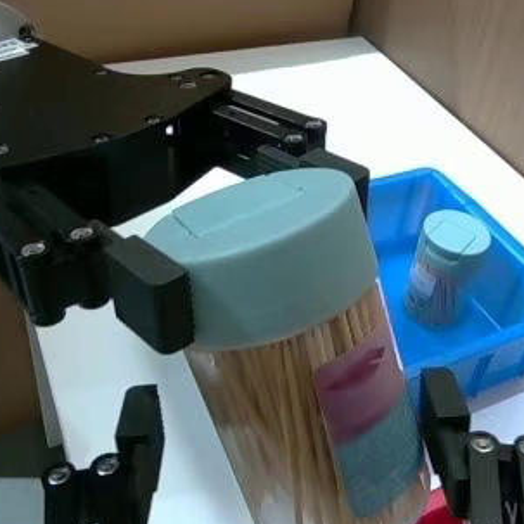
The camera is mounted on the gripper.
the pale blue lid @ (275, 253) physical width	4 centimeters
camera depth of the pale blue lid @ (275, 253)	13 centimeters
